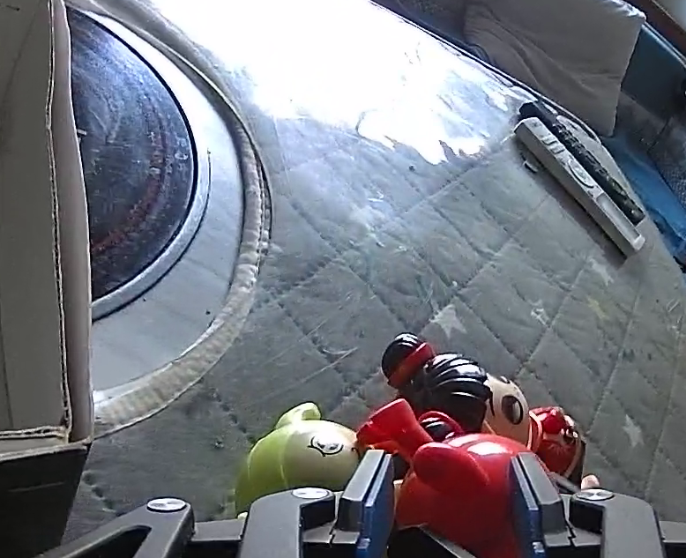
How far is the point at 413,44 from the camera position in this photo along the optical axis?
590 mm

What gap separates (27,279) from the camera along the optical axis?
166 millimetres

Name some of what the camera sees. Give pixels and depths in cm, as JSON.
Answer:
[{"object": "white cardboard box", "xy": [60, 219], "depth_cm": 15.0}, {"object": "quilted table", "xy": [448, 219], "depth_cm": 40.6}, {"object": "red toy", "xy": [466, 474], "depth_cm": 16.0}, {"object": "green toy", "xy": [294, 457], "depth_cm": 17.9}, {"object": "black-haired doll", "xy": [483, 395], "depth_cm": 22.6}]

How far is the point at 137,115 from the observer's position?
311mm

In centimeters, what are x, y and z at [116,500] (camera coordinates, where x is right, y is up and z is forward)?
(-7.2, -6.6, 18.6)

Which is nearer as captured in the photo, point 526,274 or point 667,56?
point 526,274

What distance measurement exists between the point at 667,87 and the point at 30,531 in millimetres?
2427

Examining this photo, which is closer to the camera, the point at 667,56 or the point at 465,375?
the point at 465,375

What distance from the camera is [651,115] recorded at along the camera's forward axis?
2.097 m

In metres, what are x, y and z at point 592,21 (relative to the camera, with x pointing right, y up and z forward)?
(0.742, 0.809, 1.802)

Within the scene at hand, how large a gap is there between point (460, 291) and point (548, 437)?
0.128 meters

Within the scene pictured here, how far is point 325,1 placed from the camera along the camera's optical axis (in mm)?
539

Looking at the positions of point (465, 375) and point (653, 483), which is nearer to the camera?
point (465, 375)

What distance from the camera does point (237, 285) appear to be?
0.275m

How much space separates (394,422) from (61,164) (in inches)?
4.62

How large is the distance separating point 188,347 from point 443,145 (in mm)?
296

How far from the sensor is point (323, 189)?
353mm

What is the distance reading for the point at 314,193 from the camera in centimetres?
34.4
